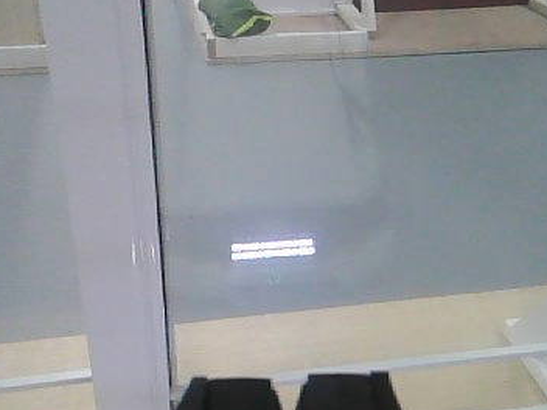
Please identify which of the spot at (190, 87) and the spot at (198, 283) is nearest the camera.
A) the spot at (198, 283) B) the spot at (190, 87)
B) the spot at (190, 87)
Please identify which of the spot at (170, 303) and the spot at (87, 5) is nearest the camera.
A) the spot at (170, 303) B) the spot at (87, 5)
B) the spot at (87, 5)
In this picture, how far from the camera is the spot at (117, 297)?
A) 24 cm B) 78 cm C) 43 cm D) 140 cm
B) 78 cm
Using depth, how far is the spot at (117, 297) from the spot at (160, 126)?
A) 13 cm B) 18 cm C) 26 cm D) 9 cm
B) 18 cm
Give the depth of the spot at (409, 52) relative to the camera.
A) 128 cm B) 23 cm C) 72 cm D) 41 cm
C) 72 cm
